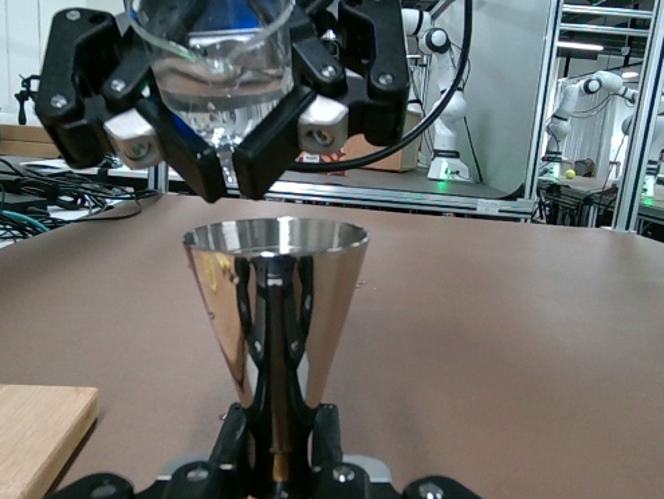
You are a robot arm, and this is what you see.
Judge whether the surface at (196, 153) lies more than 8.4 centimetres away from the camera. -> yes
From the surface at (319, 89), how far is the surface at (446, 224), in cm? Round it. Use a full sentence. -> A straight line from the surface at (319, 89) to the surface at (446, 224) would be 104 centimetres long.
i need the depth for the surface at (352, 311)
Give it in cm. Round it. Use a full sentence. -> In this image, the depth of the surface at (352, 311) is roughly 55 centimetres.
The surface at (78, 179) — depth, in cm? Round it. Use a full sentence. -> The z-distance from the camera to the surface at (78, 179) is 117 centimetres.
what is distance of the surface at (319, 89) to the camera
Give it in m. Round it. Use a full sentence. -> Seen from the camera, the surface at (319, 89) lies at a depth of 0.20 metres.
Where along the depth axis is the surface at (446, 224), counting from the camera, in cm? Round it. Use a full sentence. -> In camera coordinates, the surface at (446, 224) has a depth of 121 centimetres.
